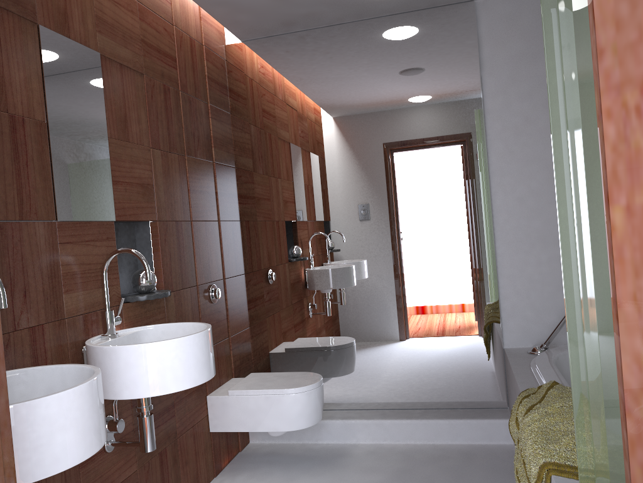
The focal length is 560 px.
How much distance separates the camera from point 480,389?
3.03 m

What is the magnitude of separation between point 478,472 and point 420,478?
10.6 inches

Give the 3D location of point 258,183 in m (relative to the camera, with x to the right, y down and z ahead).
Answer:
(-0.37, -0.34, 3.28)

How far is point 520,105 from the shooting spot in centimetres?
295

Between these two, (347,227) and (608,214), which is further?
(347,227)

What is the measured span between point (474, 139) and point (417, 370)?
4.26ft

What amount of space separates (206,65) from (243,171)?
0.63m

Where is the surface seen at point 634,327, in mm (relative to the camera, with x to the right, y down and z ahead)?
(215, 59, 383)

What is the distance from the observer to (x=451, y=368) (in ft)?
10.0

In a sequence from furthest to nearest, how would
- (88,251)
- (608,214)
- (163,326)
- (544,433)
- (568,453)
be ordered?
(163,326) → (88,251) → (544,433) → (568,453) → (608,214)

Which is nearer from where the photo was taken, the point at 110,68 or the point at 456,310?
the point at 110,68

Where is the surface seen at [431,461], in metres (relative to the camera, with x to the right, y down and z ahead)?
(0.54, 1.07, 2.72)

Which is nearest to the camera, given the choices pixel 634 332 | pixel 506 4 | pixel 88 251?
pixel 634 332

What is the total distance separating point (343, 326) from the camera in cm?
319

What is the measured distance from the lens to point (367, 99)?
10.2ft

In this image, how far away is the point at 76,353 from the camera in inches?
72.8

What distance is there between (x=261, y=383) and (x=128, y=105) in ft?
4.73

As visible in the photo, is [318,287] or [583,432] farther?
[318,287]

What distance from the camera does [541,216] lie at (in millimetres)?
2944

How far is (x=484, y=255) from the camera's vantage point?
9.84 feet

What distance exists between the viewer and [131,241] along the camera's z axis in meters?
2.42

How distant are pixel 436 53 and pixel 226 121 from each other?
4.06 feet

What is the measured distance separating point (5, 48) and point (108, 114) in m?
0.50
